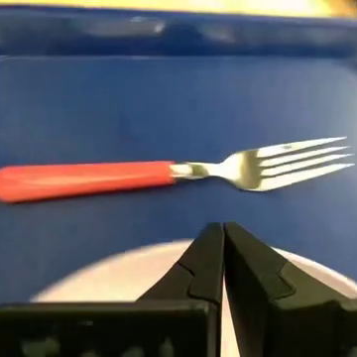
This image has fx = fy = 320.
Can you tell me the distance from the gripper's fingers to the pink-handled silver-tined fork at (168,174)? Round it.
0.08 meters
